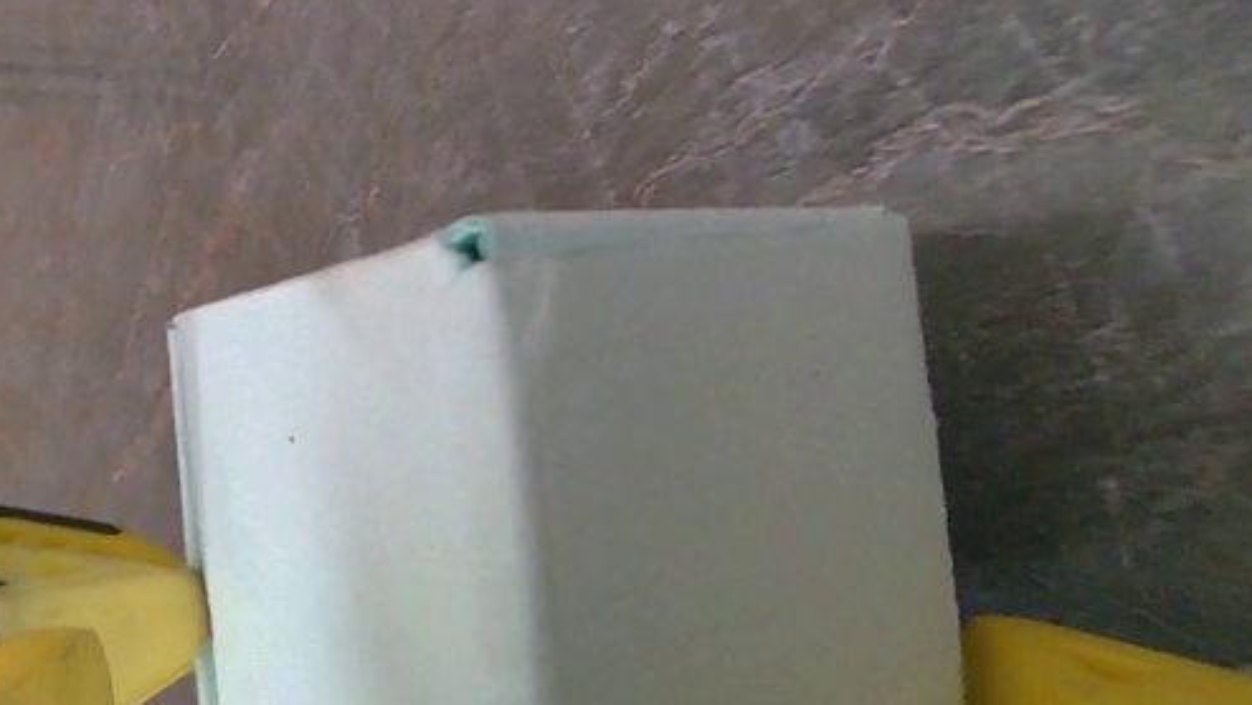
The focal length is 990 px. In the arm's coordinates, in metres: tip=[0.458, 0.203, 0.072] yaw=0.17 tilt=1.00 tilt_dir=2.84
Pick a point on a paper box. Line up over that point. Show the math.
Paper box: at (566, 518)
Going straight down, the gripper lands at: (526, 666)
Offset right in the image: about 0.020 m
Offset up in the image: about 0.021 m
Image right, in the arm's axes = (cos(yaw), sin(yaw)) = (cos(0.17), sin(0.17)) = (0.986, 0.169)
Image up, in the arm's axes = (-sin(yaw), cos(yaw)) = (-0.169, 0.986)
Move = offset right * image right + offset up * image up = 0.020 * (0.986, 0.169) + 0.021 * (-0.169, 0.986) = (0.016, 0.024) m
Goal = tip + move = (0.458, 0.203) + (0.016, 0.024) = (0.474, 0.227) m
Length of the move = sqrt(0.016^2 + 0.024^2) = 0.029 m
Already lined up (within 0.02 m)? 0.029 >= 0.02, so no
